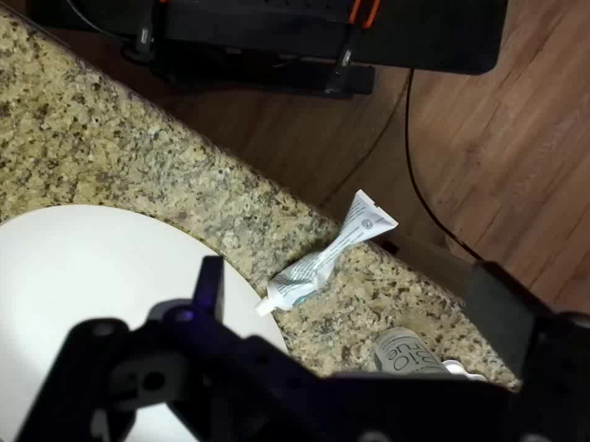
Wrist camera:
1. Say how far the surface at (x=74, y=248) is from the surface at (x=70, y=53). Tell me briefly.
That's roughly 209 mm.
2. What's the depth to the surface at (x=99, y=94)? Tell me briefly.
Somewhere near 465 mm.
3. Is the surface at (x=179, y=97) nearer to the point the photo was taken from than the surface at (x=70, y=53)?
No.
